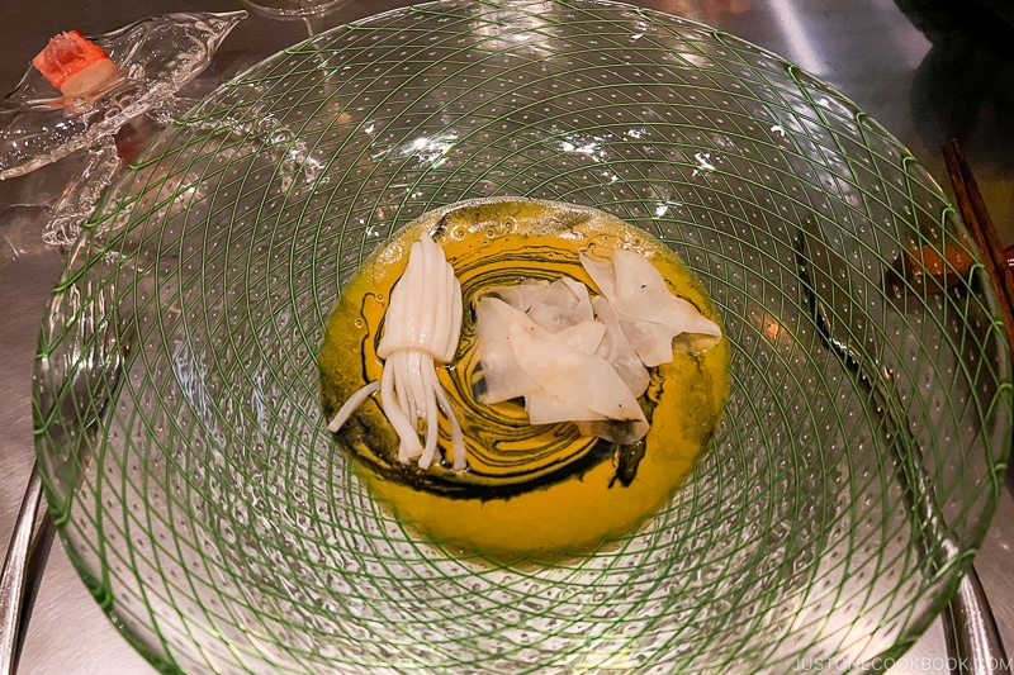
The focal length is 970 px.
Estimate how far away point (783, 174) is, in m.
0.26
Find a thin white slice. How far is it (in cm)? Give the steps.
Location: (650, 308)
Endpoints: (582, 256), (701, 350)
Size in the image = sqrt((701 - 582)^2 + (350 - 256)^2) = 152 px
Physical size ≈ 4.1 cm
Distance = focal length * physical size / size in the image = 970 * 4.1 / 152 = 26.2 cm
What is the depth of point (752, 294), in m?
0.27
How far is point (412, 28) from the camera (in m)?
0.27
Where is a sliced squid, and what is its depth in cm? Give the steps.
Location: (417, 357)
Endpoints: (407, 461), (427, 236)
Size in the image = sqrt((427 - 407)^2 + (461 - 236)^2) = 226 px
Physical size ≈ 6.1 cm
Distance = focal length * physical size / size in the image = 970 * 6.1 / 226 = 26.2 cm
